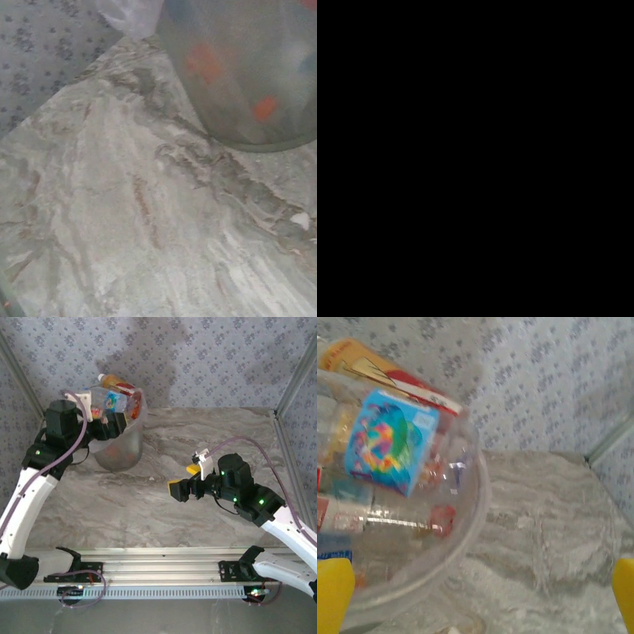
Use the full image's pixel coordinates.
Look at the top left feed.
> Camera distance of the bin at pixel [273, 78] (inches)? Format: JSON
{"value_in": 14.3}
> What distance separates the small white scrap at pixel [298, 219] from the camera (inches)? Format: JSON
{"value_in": 15.6}
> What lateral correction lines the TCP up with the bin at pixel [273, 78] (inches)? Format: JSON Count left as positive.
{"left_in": -4.4}
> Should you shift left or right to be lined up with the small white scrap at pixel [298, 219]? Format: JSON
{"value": "right"}
